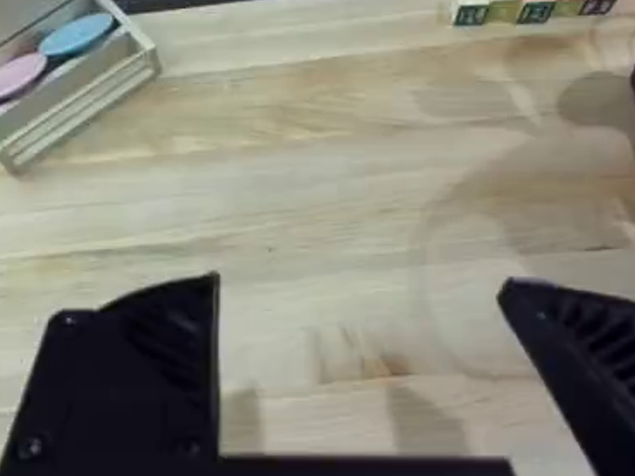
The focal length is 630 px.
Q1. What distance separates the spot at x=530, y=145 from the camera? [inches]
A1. 24.0in

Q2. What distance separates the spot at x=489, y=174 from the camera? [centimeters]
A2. 59.6cm

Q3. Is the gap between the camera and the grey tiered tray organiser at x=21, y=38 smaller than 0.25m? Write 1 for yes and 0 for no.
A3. 0

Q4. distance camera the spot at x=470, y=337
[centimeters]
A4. 53.8cm

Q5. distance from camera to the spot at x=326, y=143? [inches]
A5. 23.7in

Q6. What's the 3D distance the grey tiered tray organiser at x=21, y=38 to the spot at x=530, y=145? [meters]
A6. 0.503m

